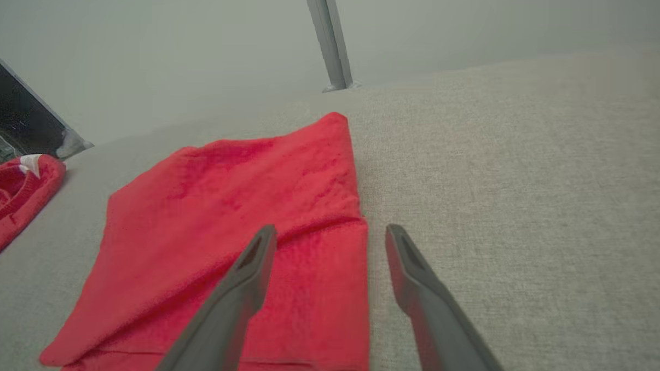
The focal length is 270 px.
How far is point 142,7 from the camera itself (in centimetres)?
63.7

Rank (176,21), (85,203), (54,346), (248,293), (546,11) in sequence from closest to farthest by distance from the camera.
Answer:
(248,293)
(54,346)
(85,203)
(546,11)
(176,21)

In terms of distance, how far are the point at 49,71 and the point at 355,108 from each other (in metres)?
1.04

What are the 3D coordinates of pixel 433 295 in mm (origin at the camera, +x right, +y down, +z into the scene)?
(27, 29, 70)

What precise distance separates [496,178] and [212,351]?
0.19 m

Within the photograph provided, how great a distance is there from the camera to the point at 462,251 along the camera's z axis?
14.9cm

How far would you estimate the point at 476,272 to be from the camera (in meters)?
0.14

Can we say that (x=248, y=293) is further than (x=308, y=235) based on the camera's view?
No

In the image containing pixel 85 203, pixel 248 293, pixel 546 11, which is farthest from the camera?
pixel 546 11

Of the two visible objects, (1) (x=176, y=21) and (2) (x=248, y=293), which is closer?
(2) (x=248, y=293)

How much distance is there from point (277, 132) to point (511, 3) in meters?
0.52

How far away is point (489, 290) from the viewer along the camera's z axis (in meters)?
0.13

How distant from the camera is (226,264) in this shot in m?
0.15

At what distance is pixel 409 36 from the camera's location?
58.2 centimetres

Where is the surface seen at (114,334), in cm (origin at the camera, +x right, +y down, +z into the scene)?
(-12.6, 8.6, 14.5)

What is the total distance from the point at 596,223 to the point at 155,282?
0.25 metres

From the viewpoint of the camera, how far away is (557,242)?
5.50 inches

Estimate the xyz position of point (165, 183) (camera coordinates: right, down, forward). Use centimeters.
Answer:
(-12.6, -0.1, 20.5)

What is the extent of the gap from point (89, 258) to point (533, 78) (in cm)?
45.7

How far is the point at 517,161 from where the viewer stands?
0.19m

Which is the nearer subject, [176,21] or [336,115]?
[336,115]

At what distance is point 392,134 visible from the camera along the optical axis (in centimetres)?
24.9

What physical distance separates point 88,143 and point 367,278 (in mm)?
1266
